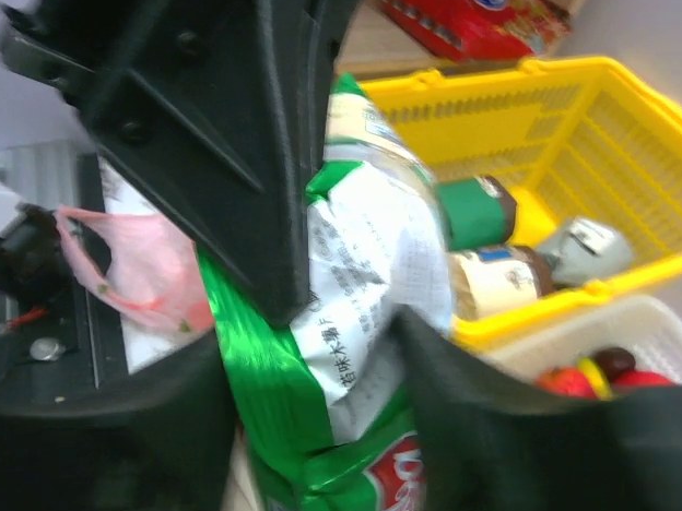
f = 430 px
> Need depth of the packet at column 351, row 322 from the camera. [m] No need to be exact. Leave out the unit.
0.12
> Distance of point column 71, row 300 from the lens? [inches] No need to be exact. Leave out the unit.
22
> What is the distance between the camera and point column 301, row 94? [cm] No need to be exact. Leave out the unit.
11
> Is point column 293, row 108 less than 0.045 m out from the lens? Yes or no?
No
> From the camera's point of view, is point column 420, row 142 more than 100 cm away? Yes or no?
No
